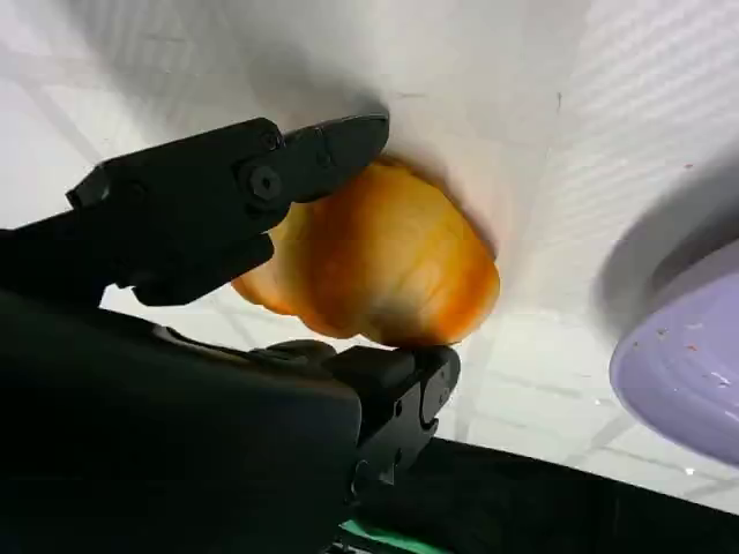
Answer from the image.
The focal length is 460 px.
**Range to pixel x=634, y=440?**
284 millimetres

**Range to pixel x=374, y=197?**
117 millimetres

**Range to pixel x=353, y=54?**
114 millimetres

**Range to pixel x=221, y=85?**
138 millimetres

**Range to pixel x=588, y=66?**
97 millimetres

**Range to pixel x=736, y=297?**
138 millimetres

